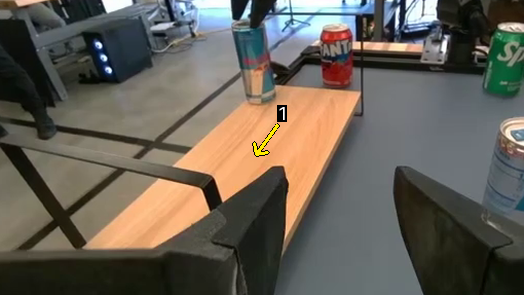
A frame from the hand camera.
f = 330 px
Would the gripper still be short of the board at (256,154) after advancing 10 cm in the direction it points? Yes.
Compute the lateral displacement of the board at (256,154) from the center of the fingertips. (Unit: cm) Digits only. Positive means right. -8.5
